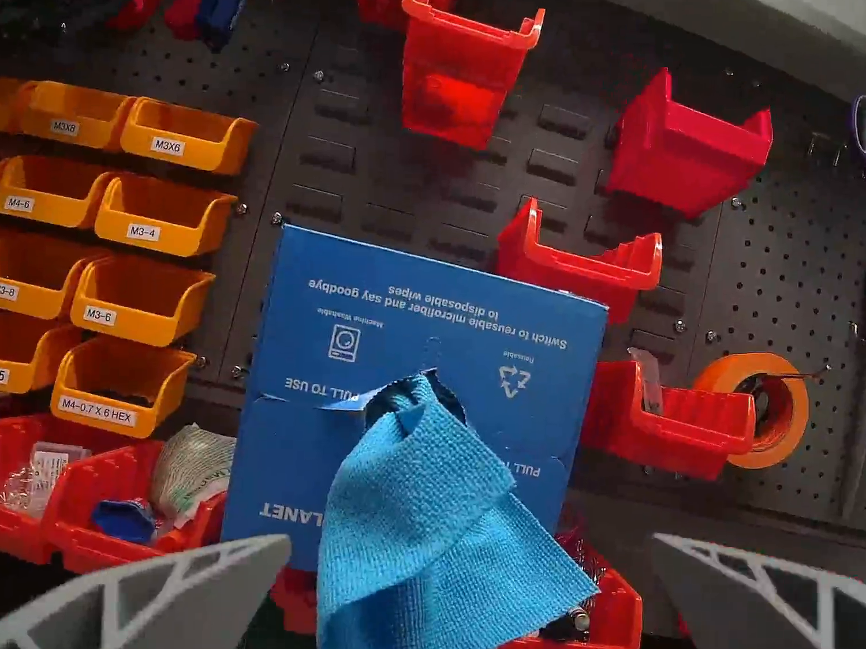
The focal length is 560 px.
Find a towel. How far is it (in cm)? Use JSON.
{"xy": [426, 526], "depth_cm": 20.5}
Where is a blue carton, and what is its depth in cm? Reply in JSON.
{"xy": [359, 316], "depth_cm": 29.5}
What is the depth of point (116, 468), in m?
0.399
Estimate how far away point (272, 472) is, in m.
0.297
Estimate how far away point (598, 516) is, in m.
0.571
